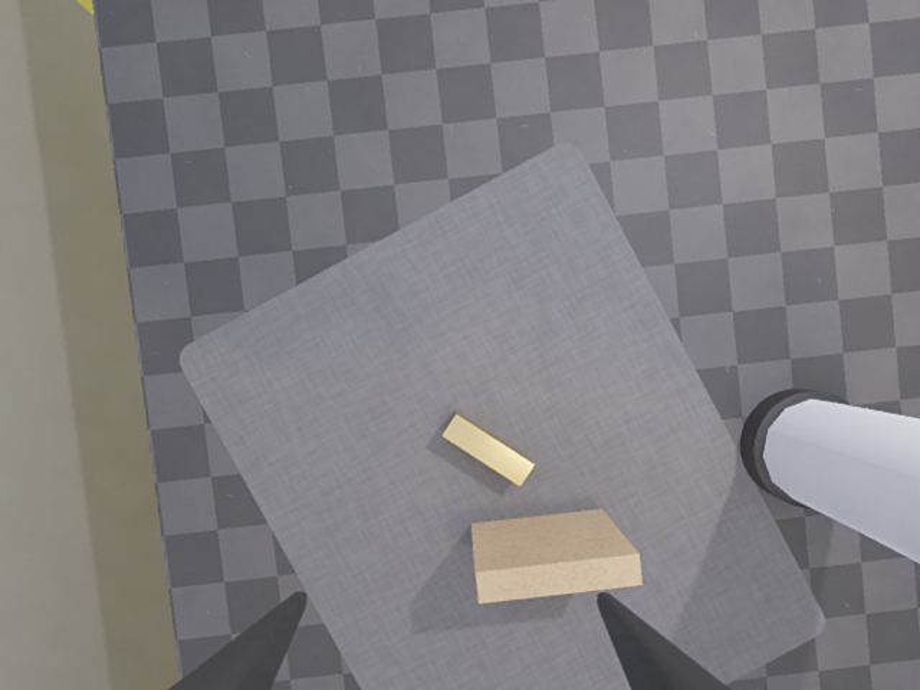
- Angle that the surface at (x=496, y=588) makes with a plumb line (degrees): 90
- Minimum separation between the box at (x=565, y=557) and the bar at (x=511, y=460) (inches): 1.3
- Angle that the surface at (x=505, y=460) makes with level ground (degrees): 0
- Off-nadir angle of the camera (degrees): 2
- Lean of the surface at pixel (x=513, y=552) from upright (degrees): 0
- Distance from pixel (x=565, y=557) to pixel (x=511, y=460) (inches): 2.9
